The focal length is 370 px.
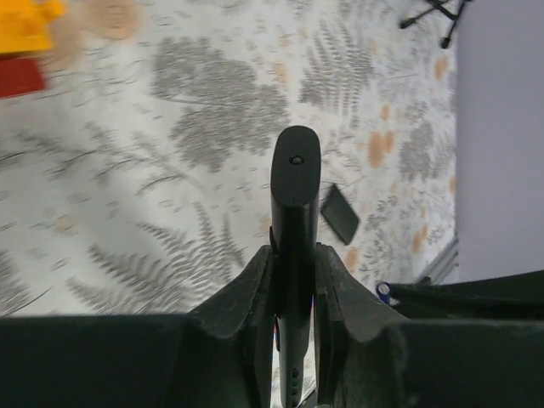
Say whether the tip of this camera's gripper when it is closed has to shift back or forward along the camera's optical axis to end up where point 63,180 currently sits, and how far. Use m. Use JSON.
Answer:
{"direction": "forward", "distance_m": 0.046}

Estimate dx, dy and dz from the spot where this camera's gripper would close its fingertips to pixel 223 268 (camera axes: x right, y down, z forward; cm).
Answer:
(-4.7, 2.8, 12.9)

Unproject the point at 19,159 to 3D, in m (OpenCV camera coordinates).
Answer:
(-0.117, -0.021, 0.180)

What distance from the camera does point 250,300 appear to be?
0.286ft

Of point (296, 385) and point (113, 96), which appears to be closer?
point (296, 385)

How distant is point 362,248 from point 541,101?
494 millimetres

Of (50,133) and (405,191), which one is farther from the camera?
(405,191)

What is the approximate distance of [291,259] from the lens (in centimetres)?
10.8

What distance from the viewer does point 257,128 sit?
0.295 m

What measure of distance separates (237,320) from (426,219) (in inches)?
24.17

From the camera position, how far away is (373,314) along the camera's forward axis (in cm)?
7.6

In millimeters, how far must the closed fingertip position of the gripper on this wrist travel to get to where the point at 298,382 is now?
65

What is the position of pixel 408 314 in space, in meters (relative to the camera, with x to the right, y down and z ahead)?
(0.090, 0.072, 0.232)

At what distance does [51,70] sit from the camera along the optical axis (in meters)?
0.187

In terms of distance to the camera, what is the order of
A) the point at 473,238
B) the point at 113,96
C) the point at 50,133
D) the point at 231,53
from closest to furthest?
the point at 50,133, the point at 113,96, the point at 231,53, the point at 473,238

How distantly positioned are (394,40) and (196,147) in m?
0.356

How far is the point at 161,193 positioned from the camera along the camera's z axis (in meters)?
0.235

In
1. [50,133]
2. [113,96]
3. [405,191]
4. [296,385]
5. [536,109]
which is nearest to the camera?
[296,385]

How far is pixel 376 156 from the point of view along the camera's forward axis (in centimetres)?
45.8

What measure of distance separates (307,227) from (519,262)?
807 mm

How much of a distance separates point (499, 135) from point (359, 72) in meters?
0.450

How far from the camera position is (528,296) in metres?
0.189

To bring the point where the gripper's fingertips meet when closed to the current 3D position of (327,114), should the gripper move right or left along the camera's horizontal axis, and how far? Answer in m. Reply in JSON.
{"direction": "right", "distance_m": 0.046}

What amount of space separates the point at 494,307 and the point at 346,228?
0.684 ft

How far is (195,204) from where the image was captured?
0.256 metres

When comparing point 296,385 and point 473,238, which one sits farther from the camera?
point 473,238

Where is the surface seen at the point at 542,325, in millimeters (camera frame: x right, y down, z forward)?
(25, 11, 31)
